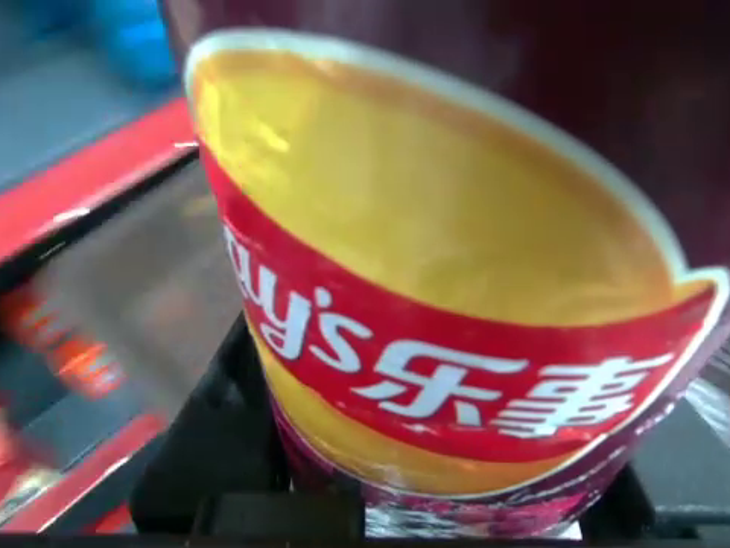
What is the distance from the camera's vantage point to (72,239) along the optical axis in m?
0.457

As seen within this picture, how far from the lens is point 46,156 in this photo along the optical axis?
0.457 m

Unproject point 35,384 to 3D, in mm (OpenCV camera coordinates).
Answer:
(-468, 157, 725)

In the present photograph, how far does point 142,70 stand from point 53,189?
0.448ft

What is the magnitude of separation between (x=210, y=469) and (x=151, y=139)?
45.4 cm

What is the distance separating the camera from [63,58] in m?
0.509

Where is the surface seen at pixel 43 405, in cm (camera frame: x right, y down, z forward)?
(-44.5, 18.3, 70.4)

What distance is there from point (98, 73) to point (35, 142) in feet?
0.317

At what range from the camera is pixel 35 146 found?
458mm

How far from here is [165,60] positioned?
46.7 centimetres

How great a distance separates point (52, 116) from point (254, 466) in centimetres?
51.7

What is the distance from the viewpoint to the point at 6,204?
1.358ft

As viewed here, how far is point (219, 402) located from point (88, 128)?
48.1 centimetres

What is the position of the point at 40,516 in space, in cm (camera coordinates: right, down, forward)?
(-43.5, 32.6, 68.2)

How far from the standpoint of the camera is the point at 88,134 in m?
0.473

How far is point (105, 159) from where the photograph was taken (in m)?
0.448

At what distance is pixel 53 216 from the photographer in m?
0.424
